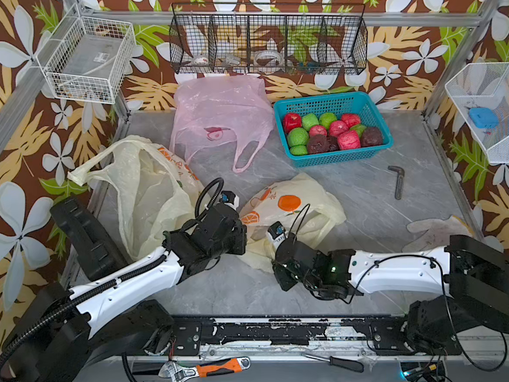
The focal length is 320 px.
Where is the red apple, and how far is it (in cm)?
(290, 120), 111.2 cm
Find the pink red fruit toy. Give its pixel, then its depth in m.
(317, 129), 1.089 m
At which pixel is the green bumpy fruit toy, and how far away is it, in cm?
(310, 120), 111.9 cm
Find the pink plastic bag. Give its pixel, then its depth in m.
(244, 105), 1.096 m
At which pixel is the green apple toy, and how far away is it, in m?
(326, 119), 1.133 m
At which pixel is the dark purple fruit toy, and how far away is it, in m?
(319, 143), 0.993 m
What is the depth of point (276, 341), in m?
0.763
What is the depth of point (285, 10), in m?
0.945
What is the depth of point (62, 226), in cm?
74.3
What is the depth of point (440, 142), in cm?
119.8
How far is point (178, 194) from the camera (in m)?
0.811
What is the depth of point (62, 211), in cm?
76.2
